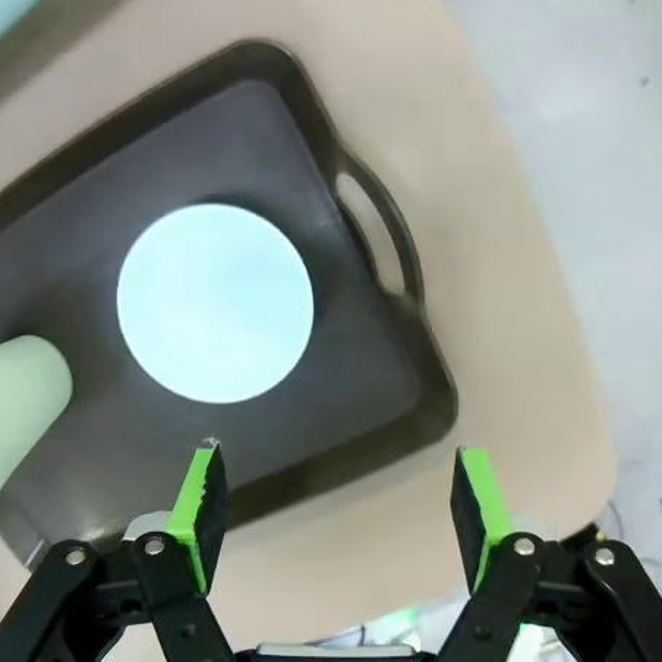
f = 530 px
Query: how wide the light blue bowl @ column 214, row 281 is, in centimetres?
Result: 11.4 cm
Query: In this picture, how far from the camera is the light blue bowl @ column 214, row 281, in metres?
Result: 0.301 m
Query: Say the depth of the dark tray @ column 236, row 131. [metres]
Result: 0.326 m
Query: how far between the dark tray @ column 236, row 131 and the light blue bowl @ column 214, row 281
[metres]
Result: 0.103 m
